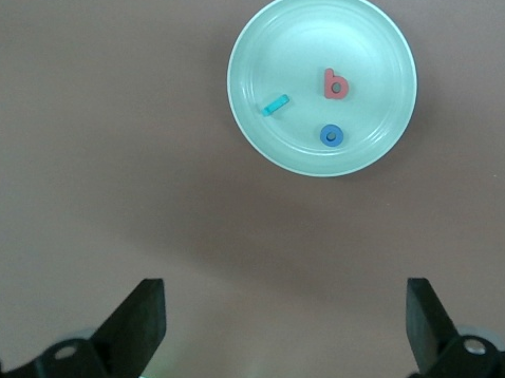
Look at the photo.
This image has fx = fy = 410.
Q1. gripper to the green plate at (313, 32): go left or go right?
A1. right

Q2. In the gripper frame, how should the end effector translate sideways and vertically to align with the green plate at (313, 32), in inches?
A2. right: 0.4 in; up: 5.6 in

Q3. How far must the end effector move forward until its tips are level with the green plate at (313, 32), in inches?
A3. 11.0 in

